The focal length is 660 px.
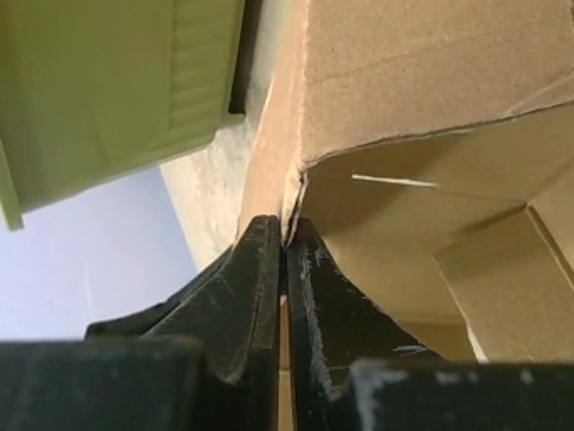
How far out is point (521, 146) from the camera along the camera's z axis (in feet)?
0.66

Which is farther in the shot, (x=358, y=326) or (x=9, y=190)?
(x=9, y=190)

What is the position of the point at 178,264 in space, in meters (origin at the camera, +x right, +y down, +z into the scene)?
(-0.123, 0.054, 0.764)

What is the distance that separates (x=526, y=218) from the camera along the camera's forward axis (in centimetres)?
22.6

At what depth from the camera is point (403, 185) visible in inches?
8.12

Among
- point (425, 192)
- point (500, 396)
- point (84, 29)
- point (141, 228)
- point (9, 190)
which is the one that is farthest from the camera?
point (141, 228)

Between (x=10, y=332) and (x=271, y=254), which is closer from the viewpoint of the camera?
(x=271, y=254)

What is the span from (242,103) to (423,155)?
268mm

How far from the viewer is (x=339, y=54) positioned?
10.6 centimetres

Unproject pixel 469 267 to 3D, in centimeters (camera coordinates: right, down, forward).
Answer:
(6.2, 1.7, 22.7)

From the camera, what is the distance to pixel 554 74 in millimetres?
93

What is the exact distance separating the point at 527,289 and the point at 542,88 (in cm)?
14.1

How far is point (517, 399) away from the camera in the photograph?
0.108 ft

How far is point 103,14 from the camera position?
1.009 feet

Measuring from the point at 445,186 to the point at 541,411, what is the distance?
0.18 m

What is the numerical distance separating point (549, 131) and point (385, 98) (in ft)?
0.38

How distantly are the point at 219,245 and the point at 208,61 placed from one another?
27.4 centimetres

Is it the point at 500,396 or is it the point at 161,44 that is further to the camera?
the point at 161,44

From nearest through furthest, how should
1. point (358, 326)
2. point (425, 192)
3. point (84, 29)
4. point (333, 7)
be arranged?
point (358, 326) → point (333, 7) → point (425, 192) → point (84, 29)

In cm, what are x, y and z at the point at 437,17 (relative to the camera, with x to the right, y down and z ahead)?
(2.4, -3.2, 10.3)

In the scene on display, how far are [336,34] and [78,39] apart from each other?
23.7cm

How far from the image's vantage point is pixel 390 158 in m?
0.20

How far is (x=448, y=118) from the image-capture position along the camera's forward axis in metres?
0.10
